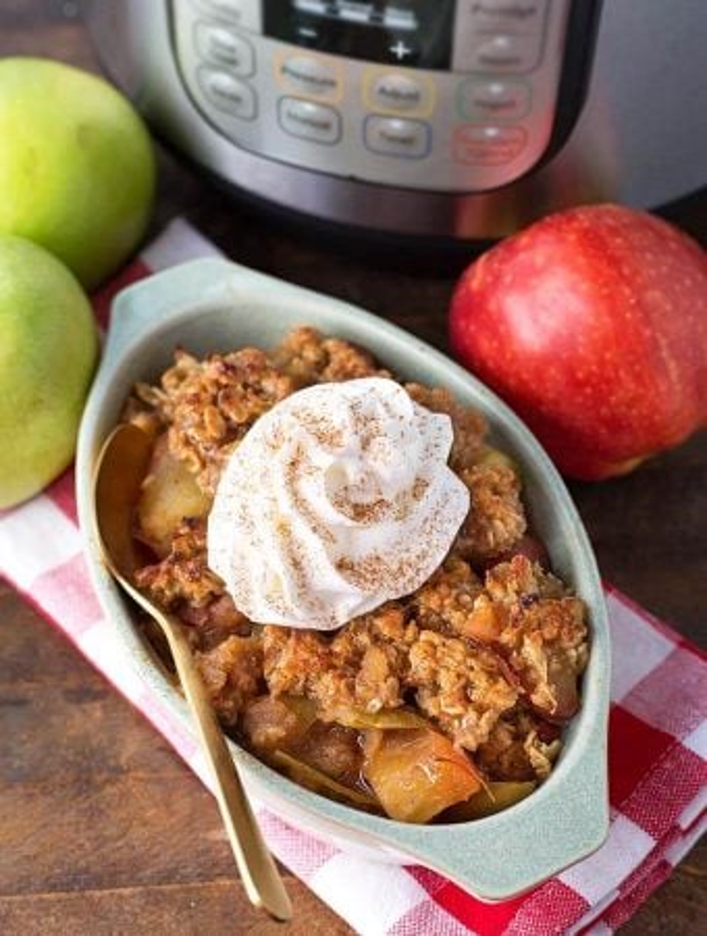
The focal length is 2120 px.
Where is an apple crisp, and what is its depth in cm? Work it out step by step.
Position in the image: (391, 664)
Edge pixels: (150, 385), (533, 785)
Size in pixels = √((533 - 150)² + (785 - 385)²) = 554 px
True size ≈ 15.2 cm
Distance from the camera = focal length · true size / size in pixels = 2120 · 15.2 / 554 = 58.2 cm
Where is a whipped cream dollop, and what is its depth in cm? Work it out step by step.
Position in the image: (335, 504)
Edge pixels: (231, 595), (441, 414)
Size in pixels = √((441 - 231)² + (595 - 414)²) = 277 px
True size ≈ 7.7 cm
Distance from the camera = focal length · true size / size in pixels = 2120 · 7.7 / 277 = 58.9 cm
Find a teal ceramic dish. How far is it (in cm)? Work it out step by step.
Position in the image: (552, 510)
Edge pixels: (171, 273), (558, 866)
Size in pixels = √((558 - 171)² + (866 - 273)²) = 708 px
True size ≈ 20.4 cm
Distance from the camera = focal length · true size / size in pixels = 2120 · 20.4 / 708 = 61.1 cm
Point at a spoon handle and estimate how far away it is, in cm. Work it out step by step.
Position in the image: (229, 787)
Edge pixels: (167, 614), (281, 922)
Size in pixels = √((281 - 167)² + (922 - 614)²) = 328 px
True size ≈ 8.5 cm
Distance from the camera = focal length · true size / size in pixels = 2120 · 8.5 / 328 = 54.9 cm
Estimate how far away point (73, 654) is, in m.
0.657
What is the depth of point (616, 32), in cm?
63.4
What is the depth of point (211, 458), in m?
0.614
